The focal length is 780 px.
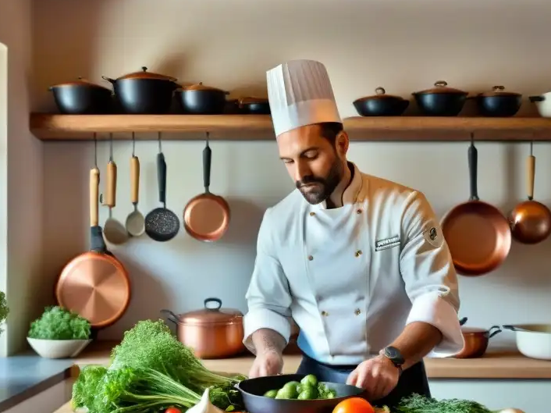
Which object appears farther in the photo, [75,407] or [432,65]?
[432,65]

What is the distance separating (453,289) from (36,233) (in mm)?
2145

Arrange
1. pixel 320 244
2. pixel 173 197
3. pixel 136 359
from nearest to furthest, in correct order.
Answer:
pixel 136 359
pixel 320 244
pixel 173 197

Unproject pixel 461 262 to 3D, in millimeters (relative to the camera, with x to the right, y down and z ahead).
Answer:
(825, 249, 3451)

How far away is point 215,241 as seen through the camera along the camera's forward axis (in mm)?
3588

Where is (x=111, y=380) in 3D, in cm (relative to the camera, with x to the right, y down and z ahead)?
(-35, 37, 165)

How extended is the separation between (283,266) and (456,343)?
0.59m

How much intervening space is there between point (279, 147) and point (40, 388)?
4.21 feet

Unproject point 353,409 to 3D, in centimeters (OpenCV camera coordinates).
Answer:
(15, 39, 151)

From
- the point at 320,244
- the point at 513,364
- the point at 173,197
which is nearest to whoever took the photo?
the point at 320,244

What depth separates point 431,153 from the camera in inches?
140

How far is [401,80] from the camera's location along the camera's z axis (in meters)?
3.56

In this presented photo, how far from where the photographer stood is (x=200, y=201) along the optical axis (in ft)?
11.5

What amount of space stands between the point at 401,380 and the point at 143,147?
1877 millimetres

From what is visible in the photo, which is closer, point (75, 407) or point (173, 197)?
point (75, 407)

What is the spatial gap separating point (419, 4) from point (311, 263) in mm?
1799

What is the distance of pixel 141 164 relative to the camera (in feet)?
11.8

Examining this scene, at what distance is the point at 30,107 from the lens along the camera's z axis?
3477mm

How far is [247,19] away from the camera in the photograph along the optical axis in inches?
141

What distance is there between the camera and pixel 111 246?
141 inches

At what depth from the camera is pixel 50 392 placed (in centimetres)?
289

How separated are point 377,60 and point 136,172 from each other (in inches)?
47.5

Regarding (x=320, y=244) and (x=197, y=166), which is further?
(x=197, y=166)
